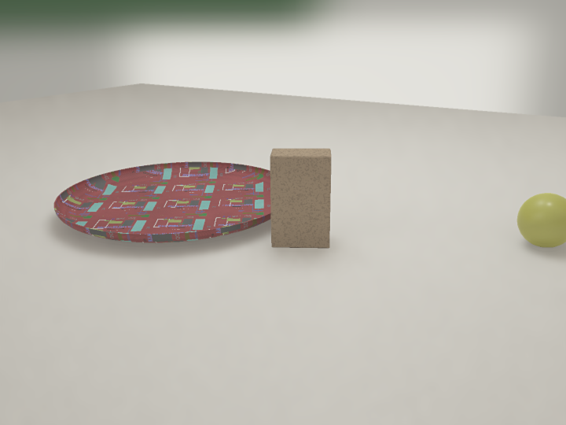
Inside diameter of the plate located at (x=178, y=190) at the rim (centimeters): 21.9
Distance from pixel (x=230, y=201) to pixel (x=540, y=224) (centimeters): 27.3
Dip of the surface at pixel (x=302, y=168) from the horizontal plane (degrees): 90
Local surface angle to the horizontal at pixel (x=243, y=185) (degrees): 1
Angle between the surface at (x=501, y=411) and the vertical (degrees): 90
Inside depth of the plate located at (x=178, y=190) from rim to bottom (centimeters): 1.3
